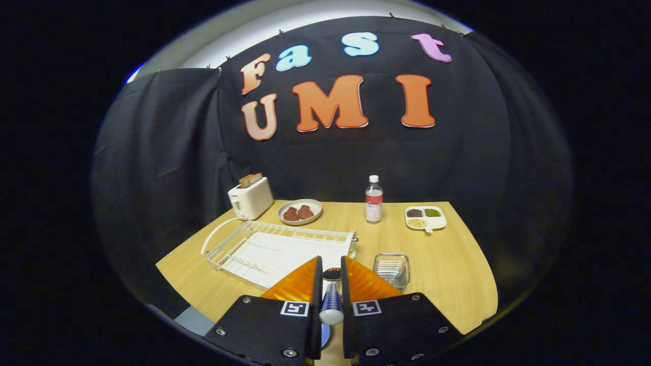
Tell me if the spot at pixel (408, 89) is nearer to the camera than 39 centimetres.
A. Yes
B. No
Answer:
B
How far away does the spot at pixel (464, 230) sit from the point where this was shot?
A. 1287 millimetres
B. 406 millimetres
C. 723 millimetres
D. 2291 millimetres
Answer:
B
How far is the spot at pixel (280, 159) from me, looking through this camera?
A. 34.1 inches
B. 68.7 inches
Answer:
A
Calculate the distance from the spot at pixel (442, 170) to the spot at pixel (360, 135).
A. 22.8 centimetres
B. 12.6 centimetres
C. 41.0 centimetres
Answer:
C
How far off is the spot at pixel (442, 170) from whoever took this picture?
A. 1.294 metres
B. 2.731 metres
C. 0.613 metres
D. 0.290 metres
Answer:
C
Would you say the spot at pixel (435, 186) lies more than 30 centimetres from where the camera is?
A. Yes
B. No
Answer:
A
